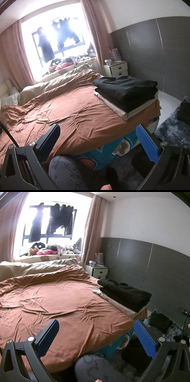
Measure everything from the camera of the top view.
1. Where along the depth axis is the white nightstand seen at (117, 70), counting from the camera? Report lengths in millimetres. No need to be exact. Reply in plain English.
Roughly 1889 millimetres from the viewpoint.
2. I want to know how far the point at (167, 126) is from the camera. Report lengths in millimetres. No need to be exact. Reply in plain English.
Roughly 695 millimetres from the viewpoint.
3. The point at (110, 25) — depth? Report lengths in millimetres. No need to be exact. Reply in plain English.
1780 millimetres, roughly.
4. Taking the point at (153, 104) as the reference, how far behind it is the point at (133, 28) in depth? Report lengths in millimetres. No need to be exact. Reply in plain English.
Roughly 842 millimetres farther from the camera.
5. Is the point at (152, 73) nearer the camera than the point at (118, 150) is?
no
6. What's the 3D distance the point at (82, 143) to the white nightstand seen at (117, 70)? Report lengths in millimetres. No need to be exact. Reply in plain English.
Around 1760 millimetres.
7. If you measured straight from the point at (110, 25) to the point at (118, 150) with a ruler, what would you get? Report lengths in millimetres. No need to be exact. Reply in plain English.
They're about 2437 millimetres apart.
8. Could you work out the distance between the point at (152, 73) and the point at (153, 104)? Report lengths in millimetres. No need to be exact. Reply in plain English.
Roughly 1342 millimetres.
